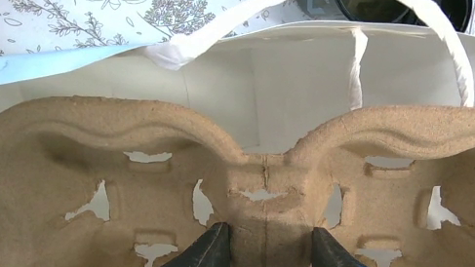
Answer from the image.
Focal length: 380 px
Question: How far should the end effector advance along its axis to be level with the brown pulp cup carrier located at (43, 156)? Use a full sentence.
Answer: Only counting the approach direction, the brown pulp cup carrier located at (43, 156) is forward of the fingertip plane by 0.016m.

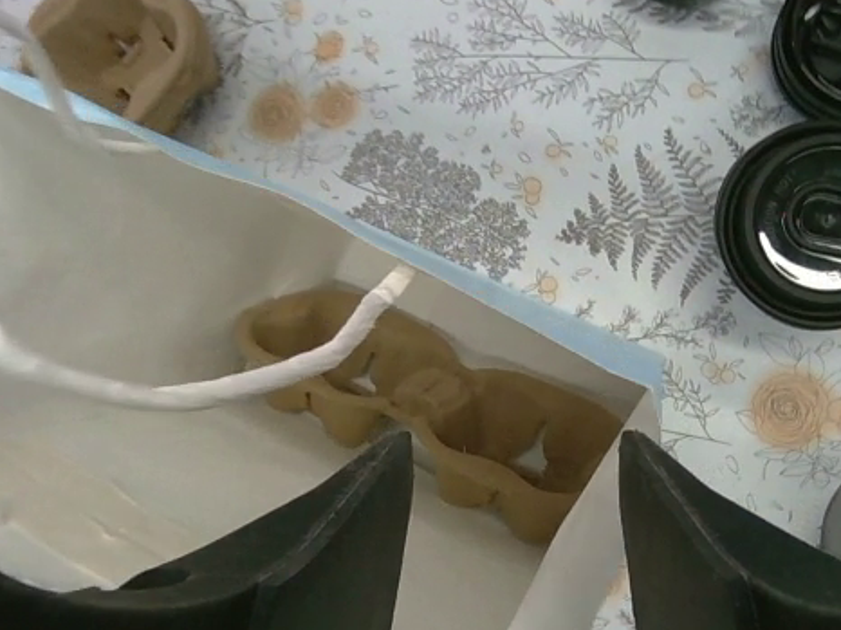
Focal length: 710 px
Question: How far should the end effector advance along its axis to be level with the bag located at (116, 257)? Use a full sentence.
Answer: Only counting the approach direction, the bag located at (116, 257) is forward of the fingertip plane by 0.126m.

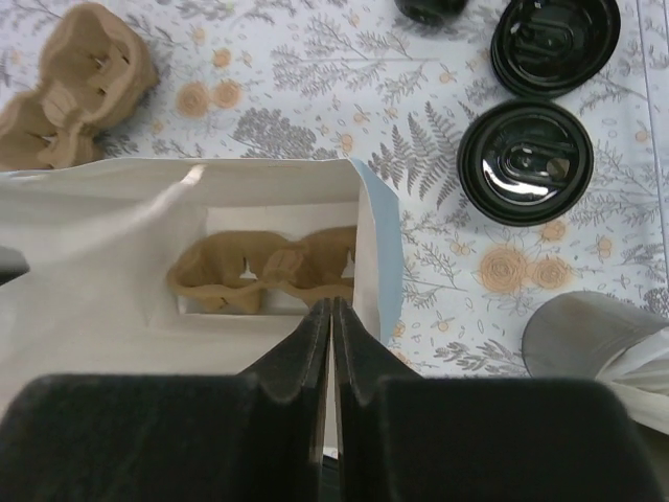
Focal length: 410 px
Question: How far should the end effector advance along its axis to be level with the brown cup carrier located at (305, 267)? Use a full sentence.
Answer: Only counting the approach direction, the brown cup carrier located at (305, 267) is forward of the fingertip plane by 0.141m.

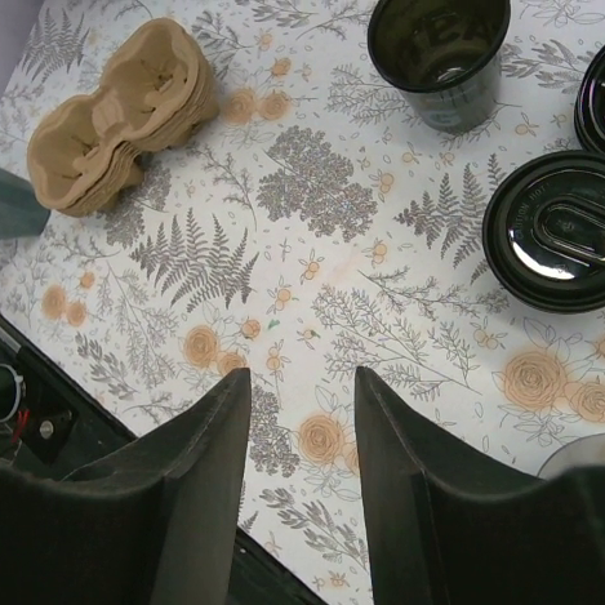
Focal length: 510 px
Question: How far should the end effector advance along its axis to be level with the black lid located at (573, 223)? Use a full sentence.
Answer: Only counting the approach direction, the black lid located at (573, 223) is forward of the fingertip plane by 0.126m.

